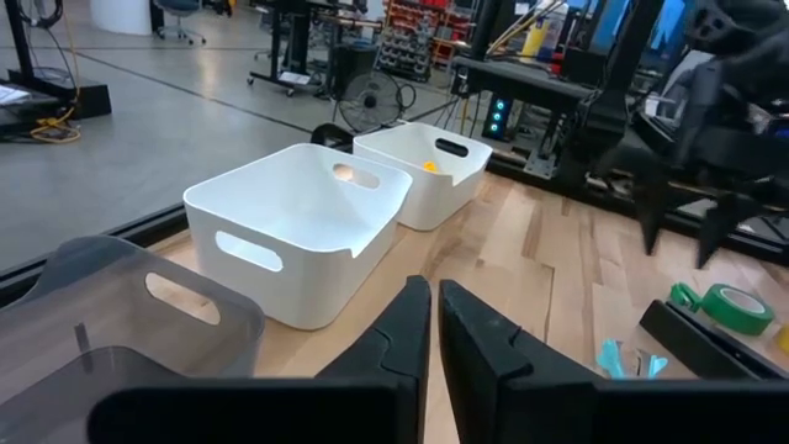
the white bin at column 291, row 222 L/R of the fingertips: Left
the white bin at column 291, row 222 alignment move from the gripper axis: 13.0 centimeters left and 9.3 centimeters down
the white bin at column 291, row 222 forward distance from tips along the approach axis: 32.4 centimeters
